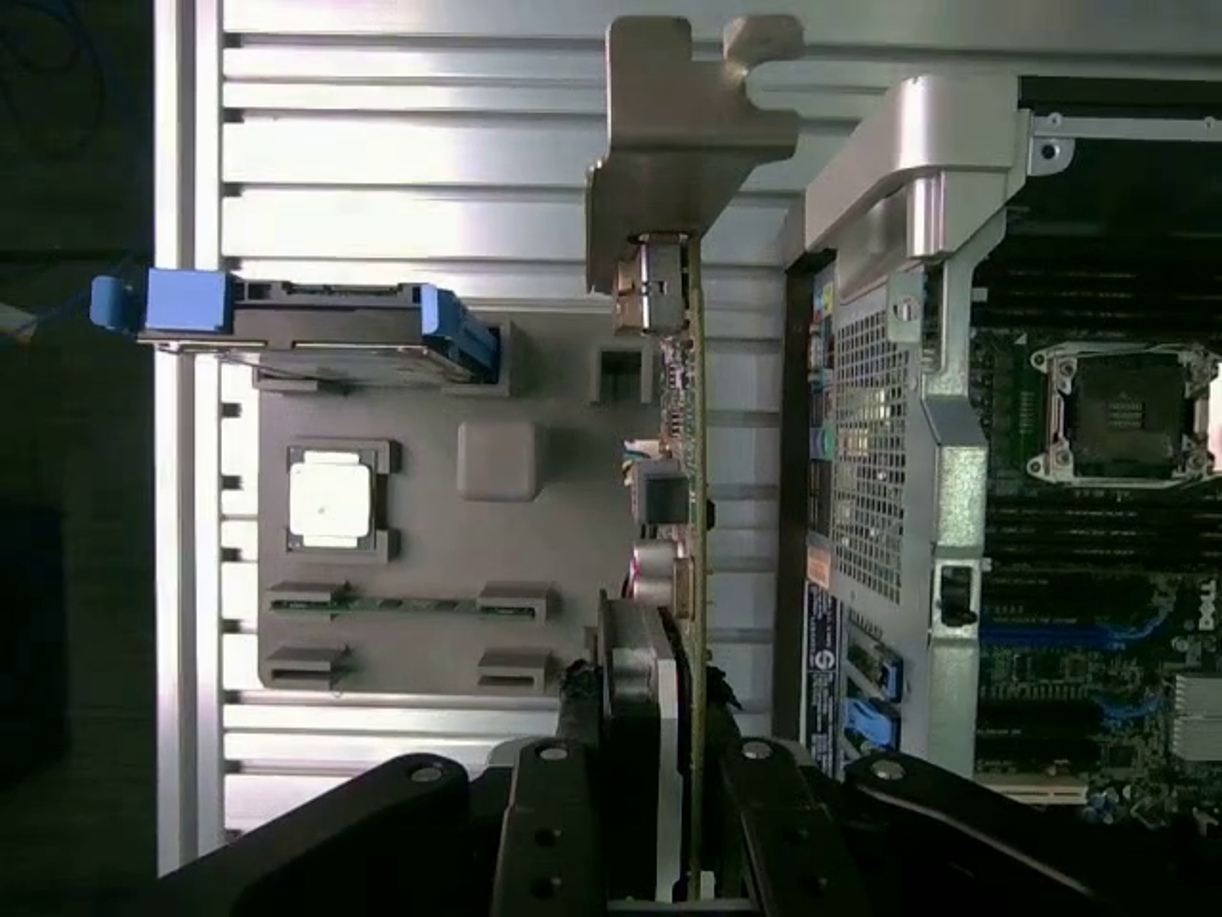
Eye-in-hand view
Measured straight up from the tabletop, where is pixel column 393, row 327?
5.9 in.
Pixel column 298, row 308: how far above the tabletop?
6.0 in.
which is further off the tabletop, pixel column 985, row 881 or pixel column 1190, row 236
Pixel column 985, row 881.
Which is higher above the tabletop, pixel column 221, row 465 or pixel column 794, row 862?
Pixel column 794, row 862.
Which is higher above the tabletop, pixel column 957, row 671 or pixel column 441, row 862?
Pixel column 441, row 862.
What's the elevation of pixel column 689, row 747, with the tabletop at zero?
11.0 in.
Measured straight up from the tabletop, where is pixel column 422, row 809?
12.2 in.
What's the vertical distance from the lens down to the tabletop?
15.8 in.
